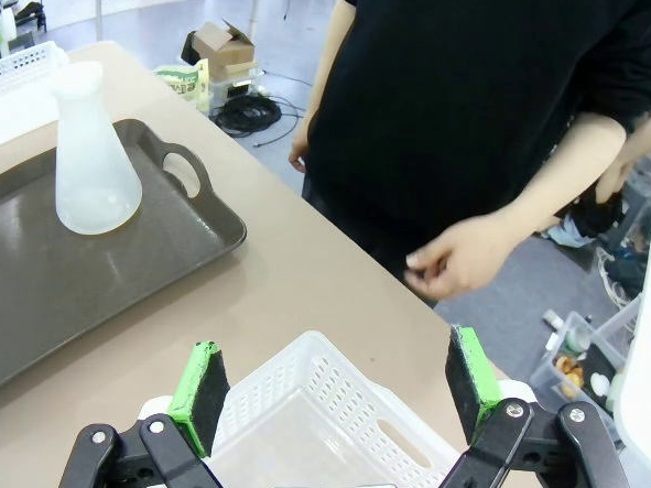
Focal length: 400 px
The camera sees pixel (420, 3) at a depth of 36.2 cm.
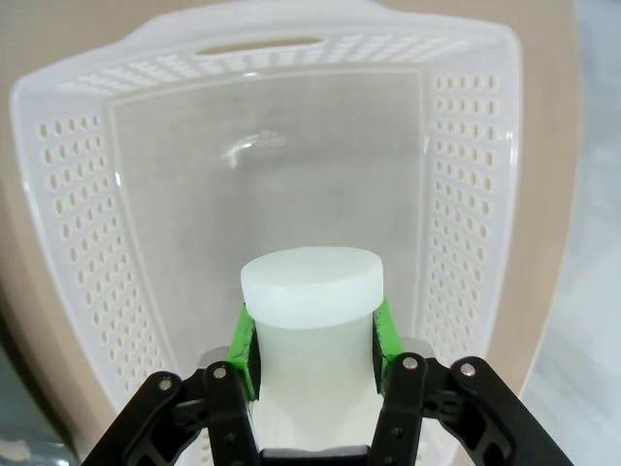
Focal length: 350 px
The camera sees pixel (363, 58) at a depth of 16.6 cm.
